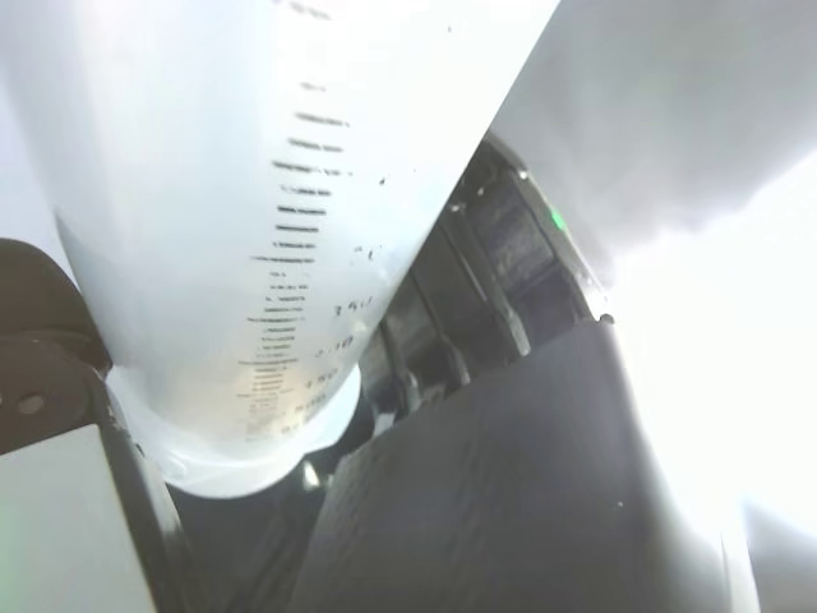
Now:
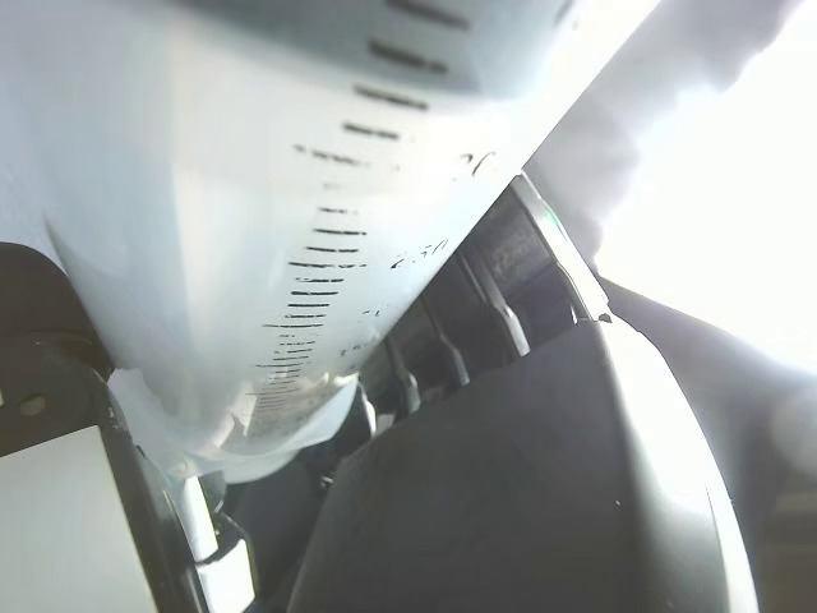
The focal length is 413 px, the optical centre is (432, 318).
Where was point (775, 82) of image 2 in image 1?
[741, 238]
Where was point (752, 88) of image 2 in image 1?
[722, 239]
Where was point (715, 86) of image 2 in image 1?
[692, 231]
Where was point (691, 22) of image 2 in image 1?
[680, 176]
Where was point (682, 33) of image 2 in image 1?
[671, 184]
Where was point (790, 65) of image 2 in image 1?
[756, 228]
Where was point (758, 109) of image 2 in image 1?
[725, 257]
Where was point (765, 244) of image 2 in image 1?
[715, 369]
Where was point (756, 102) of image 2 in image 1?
[724, 251]
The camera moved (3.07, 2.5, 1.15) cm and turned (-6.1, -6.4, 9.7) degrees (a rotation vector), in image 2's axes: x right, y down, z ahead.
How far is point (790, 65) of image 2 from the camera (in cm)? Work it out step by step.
In image 1: (756, 228)
Lens distortion: too large to triangulate
Depth by eye ≈ 29.5 cm
